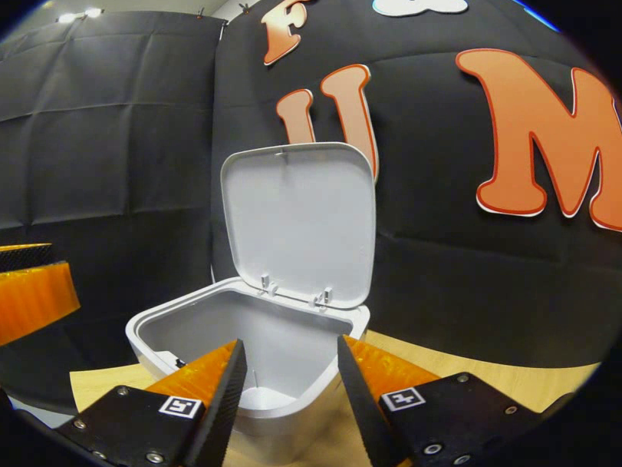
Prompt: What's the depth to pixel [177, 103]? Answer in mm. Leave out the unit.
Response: 648

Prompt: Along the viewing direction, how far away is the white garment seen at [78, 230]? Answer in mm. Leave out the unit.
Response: not found

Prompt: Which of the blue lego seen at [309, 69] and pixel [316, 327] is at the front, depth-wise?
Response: no blue lego in view

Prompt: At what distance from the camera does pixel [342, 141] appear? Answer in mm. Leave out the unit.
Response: 461

